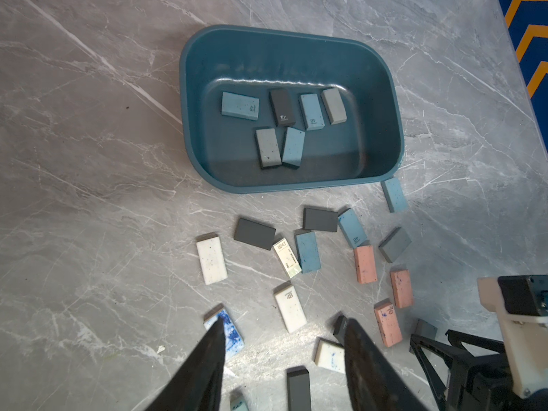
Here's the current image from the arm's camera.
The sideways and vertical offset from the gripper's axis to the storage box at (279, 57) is 0.9 centimeters to the left and 10.8 centimeters up.
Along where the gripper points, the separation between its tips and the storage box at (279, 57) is 25.8 centimeters.
